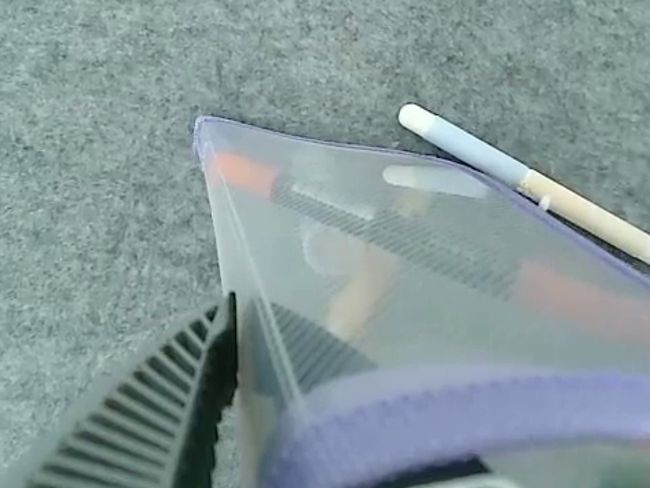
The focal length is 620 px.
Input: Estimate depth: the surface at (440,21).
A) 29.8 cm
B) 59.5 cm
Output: A
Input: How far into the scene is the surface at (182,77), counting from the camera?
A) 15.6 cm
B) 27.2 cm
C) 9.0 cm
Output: B
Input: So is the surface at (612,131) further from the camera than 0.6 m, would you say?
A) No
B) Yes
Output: A
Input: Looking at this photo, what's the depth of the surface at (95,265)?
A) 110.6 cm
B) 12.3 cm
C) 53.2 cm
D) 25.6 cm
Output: D
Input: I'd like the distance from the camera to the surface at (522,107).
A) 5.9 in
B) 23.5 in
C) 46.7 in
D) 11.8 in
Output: D
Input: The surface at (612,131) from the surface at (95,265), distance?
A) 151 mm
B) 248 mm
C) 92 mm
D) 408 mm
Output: B
